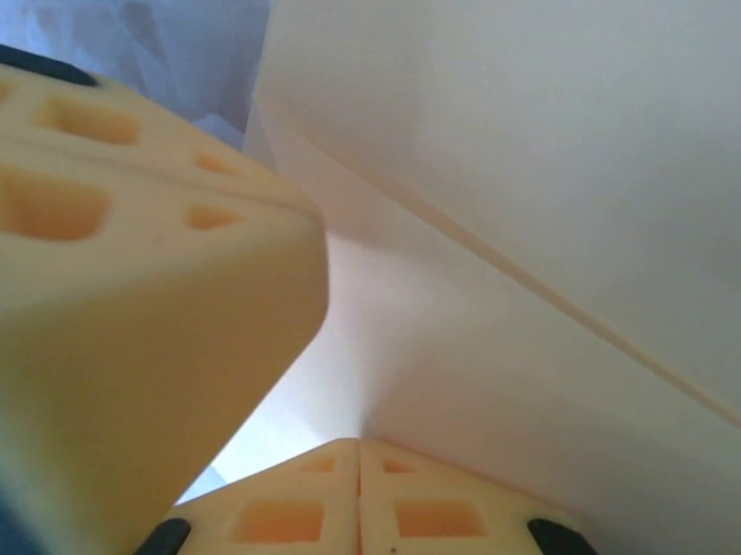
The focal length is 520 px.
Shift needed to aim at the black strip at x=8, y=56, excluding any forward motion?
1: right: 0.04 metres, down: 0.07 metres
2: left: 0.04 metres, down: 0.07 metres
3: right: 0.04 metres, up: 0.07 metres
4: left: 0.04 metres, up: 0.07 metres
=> 4
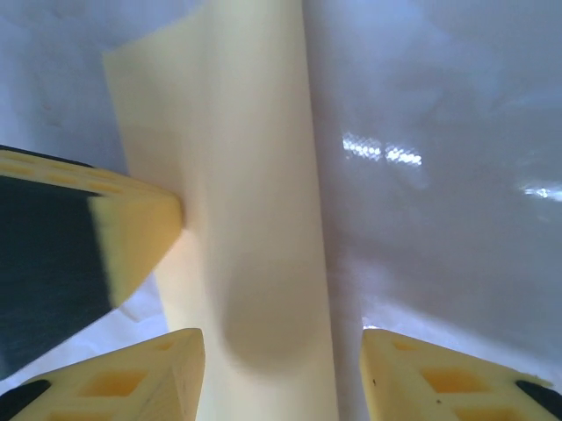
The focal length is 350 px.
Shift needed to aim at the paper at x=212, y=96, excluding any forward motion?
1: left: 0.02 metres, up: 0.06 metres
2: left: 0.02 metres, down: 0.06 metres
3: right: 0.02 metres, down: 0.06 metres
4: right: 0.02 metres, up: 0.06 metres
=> 1
